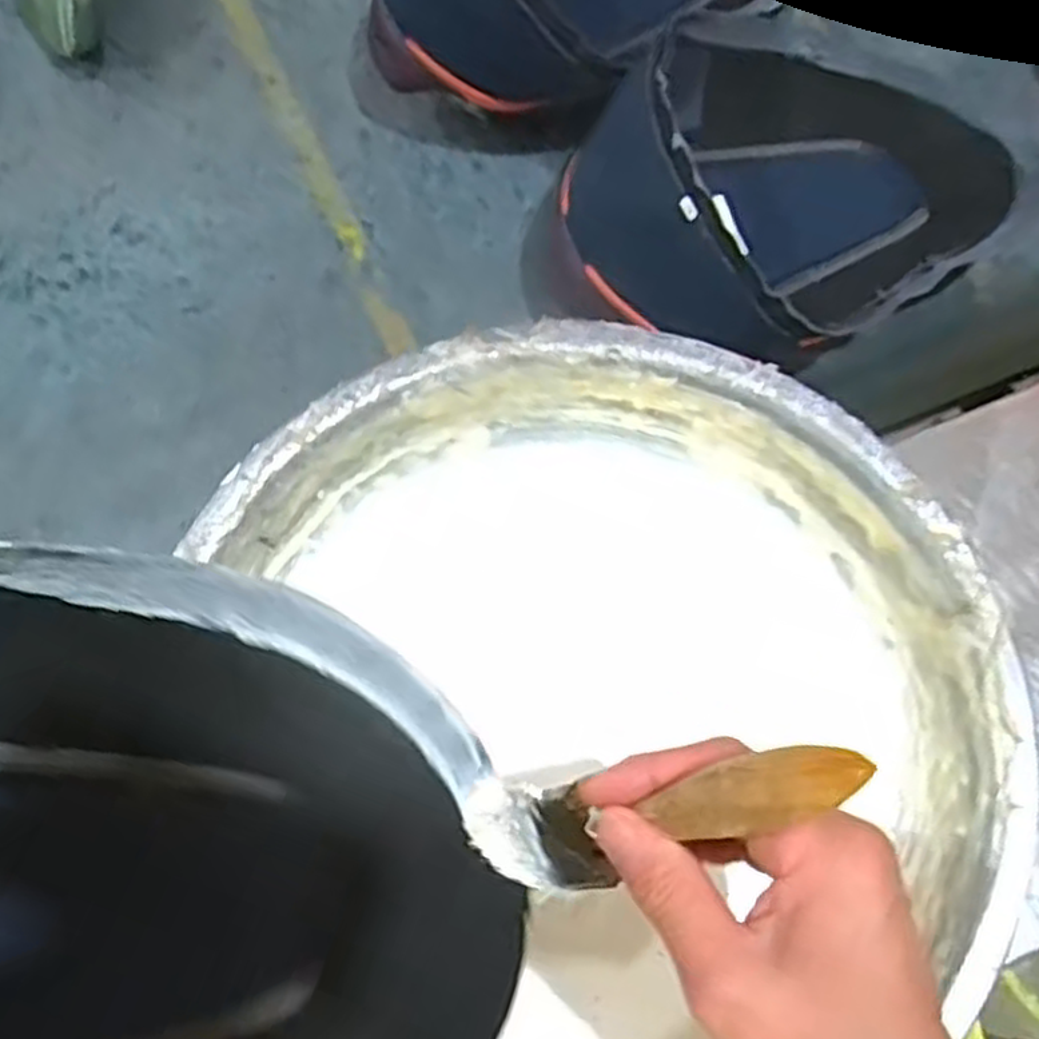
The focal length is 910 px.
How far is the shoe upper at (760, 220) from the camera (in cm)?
48.4
